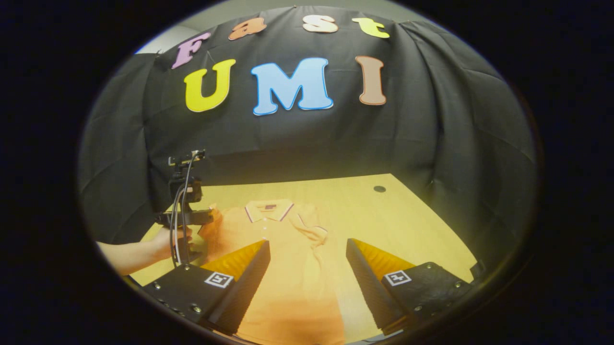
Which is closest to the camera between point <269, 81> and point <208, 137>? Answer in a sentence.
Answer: Measured from the camera, the closer of point <269, 81> and point <208, 137> is point <269, 81>.
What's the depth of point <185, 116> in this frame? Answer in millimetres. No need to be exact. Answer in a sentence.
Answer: In this image, the depth of point <185, 116> is roughly 540 mm.
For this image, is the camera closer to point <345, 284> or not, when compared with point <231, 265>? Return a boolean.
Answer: False
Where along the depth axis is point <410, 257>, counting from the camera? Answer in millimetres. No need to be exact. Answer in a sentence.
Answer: Along the camera's viewing axis, point <410, 257> is 279 mm out.
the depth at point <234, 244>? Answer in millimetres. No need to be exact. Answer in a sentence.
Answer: Seen from the camera, point <234, 244> lies at a depth of 362 mm.
